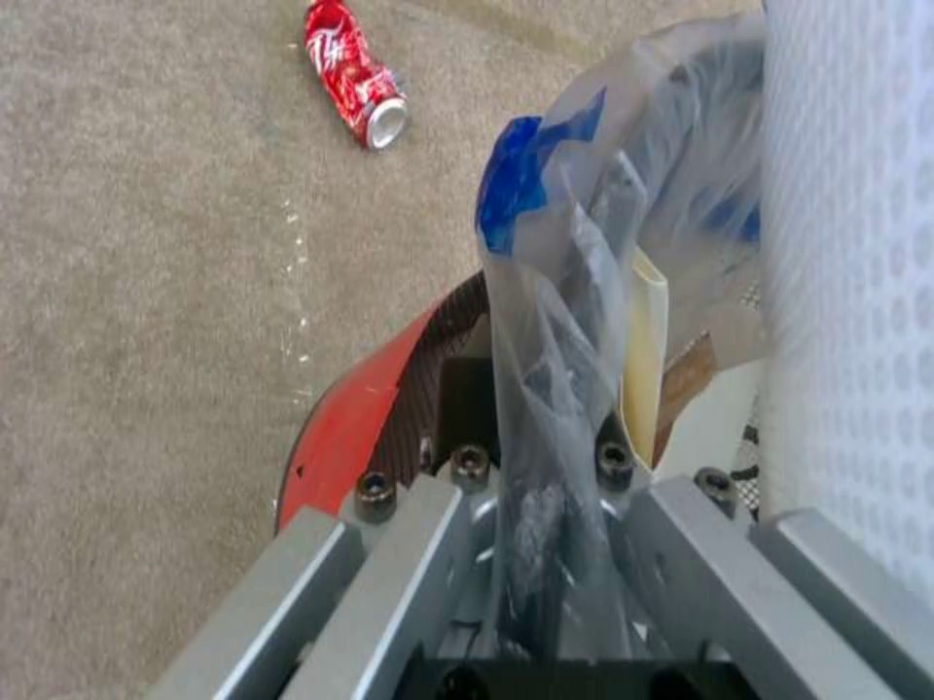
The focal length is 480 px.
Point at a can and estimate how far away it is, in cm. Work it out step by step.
Pixel: (353, 72)
Endpoints: (325, 89), (373, 57)
Apparent size = √((373 − 325)² + (89 − 57)²) = 58 px
Real size ≈ 6.1 cm
Depth = focal length × real size ÷ apparent size = 480 × 6.1 ÷ 58 = 50.5 cm
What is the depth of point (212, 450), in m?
0.395
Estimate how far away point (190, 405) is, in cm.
39.8
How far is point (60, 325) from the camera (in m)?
0.376
